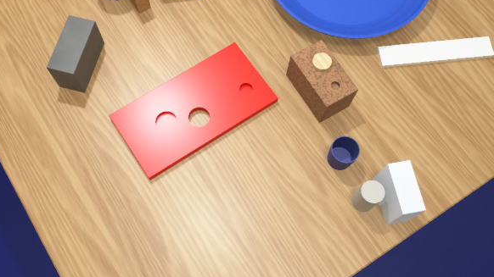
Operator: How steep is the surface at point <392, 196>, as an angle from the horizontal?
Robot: ~90 degrees
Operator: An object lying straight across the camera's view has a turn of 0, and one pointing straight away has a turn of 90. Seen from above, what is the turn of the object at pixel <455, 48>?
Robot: ~7 degrees
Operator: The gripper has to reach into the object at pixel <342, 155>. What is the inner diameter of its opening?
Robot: ~34 mm
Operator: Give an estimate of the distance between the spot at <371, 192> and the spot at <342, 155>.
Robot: ~81 mm
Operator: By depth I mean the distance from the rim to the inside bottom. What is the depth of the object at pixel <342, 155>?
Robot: ~35 mm
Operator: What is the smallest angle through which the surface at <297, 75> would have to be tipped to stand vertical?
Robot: ~0 degrees
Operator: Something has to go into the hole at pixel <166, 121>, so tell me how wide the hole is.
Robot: ~29 mm
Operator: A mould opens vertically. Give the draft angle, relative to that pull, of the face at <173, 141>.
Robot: ~90 degrees
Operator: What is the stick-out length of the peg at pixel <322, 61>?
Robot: ~6 mm
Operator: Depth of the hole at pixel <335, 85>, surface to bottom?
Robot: ~6 mm
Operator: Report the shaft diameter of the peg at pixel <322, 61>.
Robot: ~25 mm
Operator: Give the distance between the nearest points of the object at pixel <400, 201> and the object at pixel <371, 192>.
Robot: ~7 mm
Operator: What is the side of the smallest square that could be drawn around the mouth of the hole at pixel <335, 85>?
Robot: ~12 mm
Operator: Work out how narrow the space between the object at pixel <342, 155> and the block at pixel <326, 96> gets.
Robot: ~39 mm
